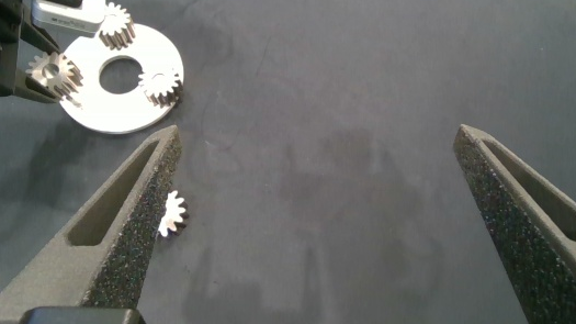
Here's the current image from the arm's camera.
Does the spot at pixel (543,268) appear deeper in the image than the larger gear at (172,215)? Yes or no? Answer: No
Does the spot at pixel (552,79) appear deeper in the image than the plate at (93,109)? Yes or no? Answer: Yes
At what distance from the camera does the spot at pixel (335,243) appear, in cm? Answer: Approximately 37.9 cm
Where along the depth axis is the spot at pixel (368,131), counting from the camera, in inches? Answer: Approximately 16.6 in
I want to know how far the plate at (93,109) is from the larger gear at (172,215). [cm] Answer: Approximately 15.3 cm
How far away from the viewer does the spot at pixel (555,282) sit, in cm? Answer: Approximately 7.7 cm
